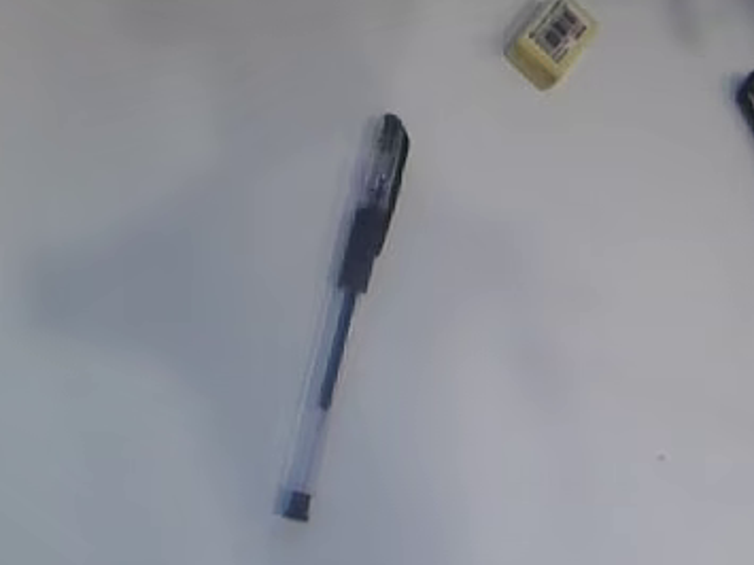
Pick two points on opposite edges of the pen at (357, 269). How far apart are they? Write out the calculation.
Real size ≈ 14.9 cm
Opposite edges: (292, 520), (398, 117)
Apparent size = sqrt((398 - 292)^2 + (520 - 117)^2) = 417 px
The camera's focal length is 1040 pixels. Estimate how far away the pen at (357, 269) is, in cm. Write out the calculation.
Depth = focal length * real size / apparent size = 1040 * 14.9 / 417 = 37.2 cm
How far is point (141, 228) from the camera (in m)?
0.345
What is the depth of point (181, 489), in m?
0.334
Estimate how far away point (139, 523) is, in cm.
32.8
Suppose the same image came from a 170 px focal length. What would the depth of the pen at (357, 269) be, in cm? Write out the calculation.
Depth = focal length * real size / apparent size = 170 * 14.9 / 417 = 6.1 cm
